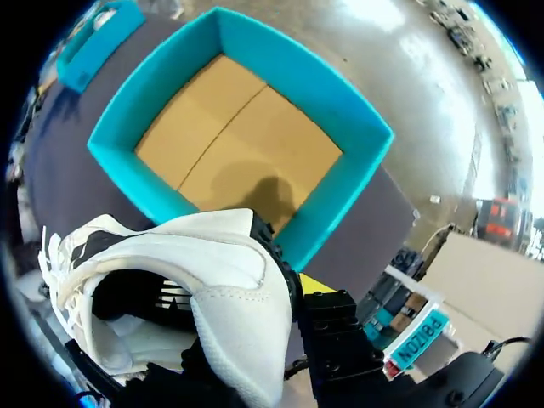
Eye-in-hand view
If you measured from the camera, would the spot at pixel column 239, row 174 or the spot at pixel column 379, row 306 be closer?
Answer: Of the spot at pixel column 239, row 174 and the spot at pixel column 379, row 306, the camera is closer to the spot at pixel column 239, row 174.
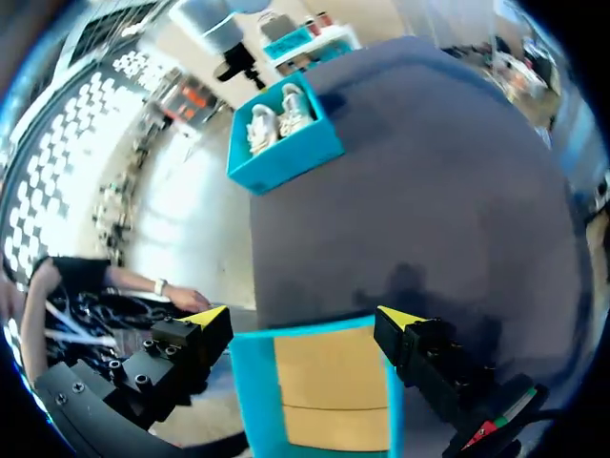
If you measured from the camera, would the spot at pixel column 287, row 275 or the spot at pixel column 187, row 159 be closer?
Answer: Of the spot at pixel column 287, row 275 and the spot at pixel column 187, row 159, the camera is closer to the spot at pixel column 287, row 275.
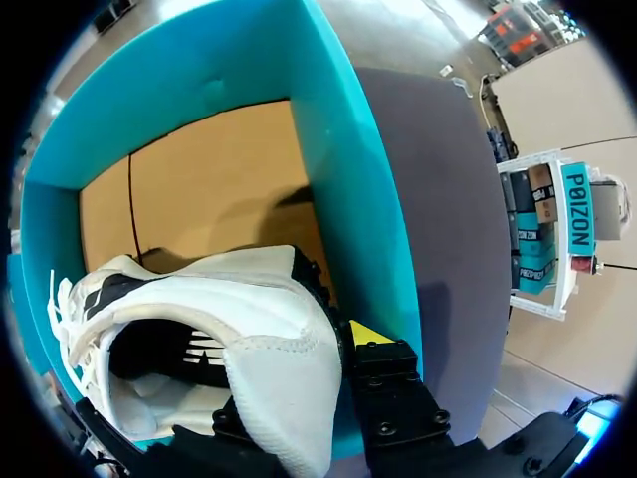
If you measured from the camera, would the spot at pixel column 474, row 110 or the spot at pixel column 196, row 117 be closer?
Answer: Of the spot at pixel column 474, row 110 and the spot at pixel column 196, row 117, the camera is closer to the spot at pixel column 196, row 117.
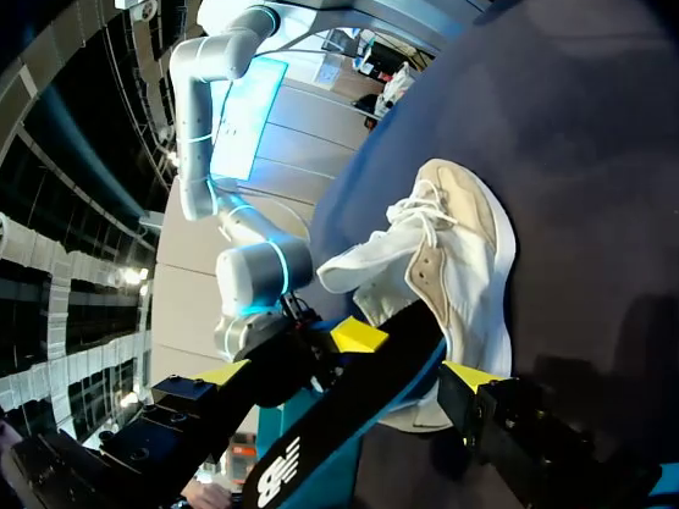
If you measured from the camera, would the spot at pixel column 475, row 322 or the spot at pixel column 161, row 94 be closer?
Answer: Of the spot at pixel column 475, row 322 and the spot at pixel column 161, row 94, the camera is closer to the spot at pixel column 475, row 322.
